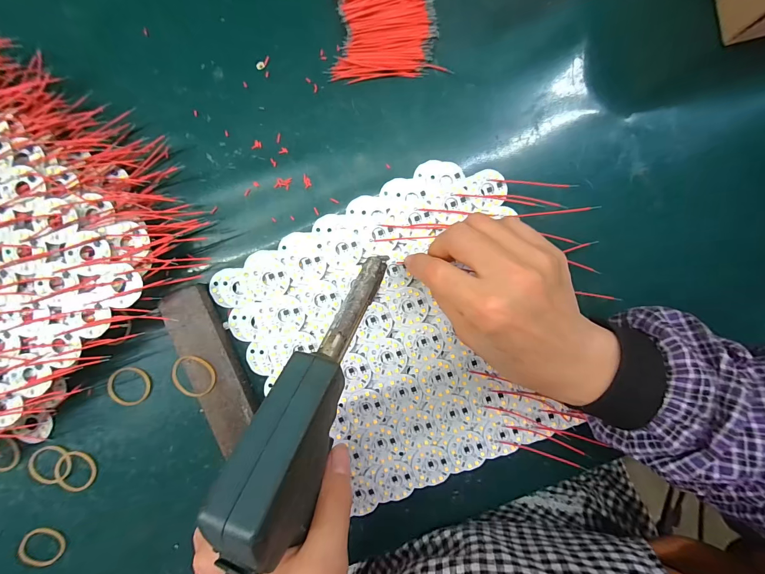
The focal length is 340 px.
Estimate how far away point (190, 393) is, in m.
0.261
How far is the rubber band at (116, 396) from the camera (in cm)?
27.5
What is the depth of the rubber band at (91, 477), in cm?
27.4
